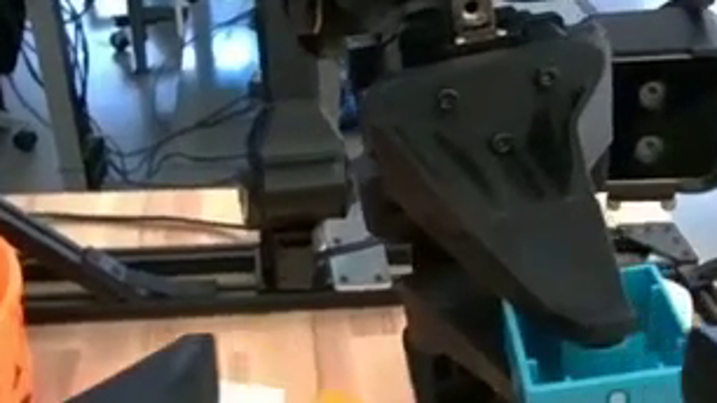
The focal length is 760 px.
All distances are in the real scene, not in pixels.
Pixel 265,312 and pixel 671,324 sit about 21 inches from each other.
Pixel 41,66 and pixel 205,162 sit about 28 inches from each other.
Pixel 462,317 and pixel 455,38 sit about 3 inches from each other.
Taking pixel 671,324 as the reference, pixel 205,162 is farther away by 84 inches.
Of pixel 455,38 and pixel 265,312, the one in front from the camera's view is pixel 455,38.
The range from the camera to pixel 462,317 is 7 inches.
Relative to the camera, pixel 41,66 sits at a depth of 63 inches.
